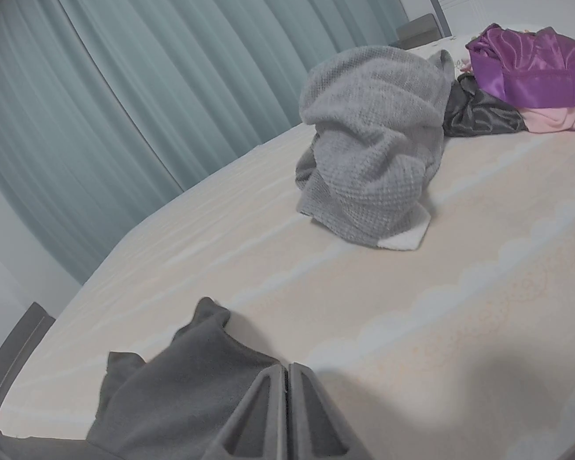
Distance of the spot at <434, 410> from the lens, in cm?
The spot at <434, 410> lies at roughly 6.2 cm from the camera.
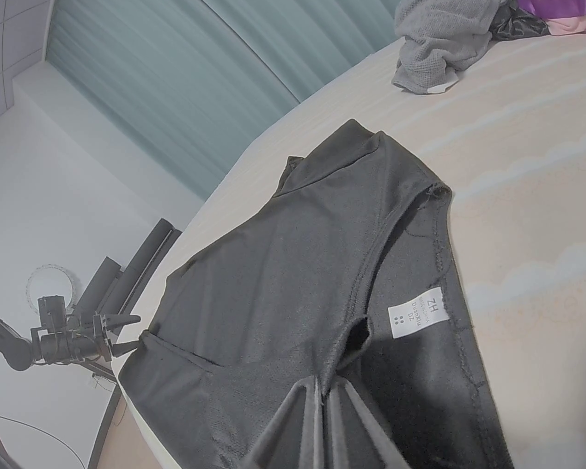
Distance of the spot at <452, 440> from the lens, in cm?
The spot at <452, 440> lies at roughly 6.1 cm from the camera.
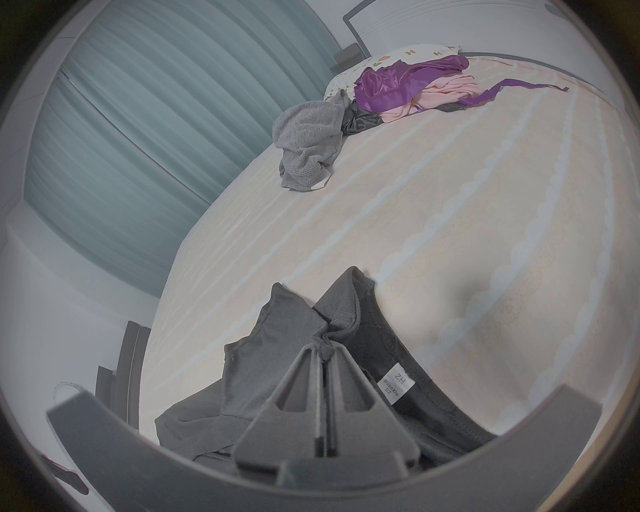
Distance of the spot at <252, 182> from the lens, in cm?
The spot at <252, 182> lies at roughly 62.7 cm from the camera.
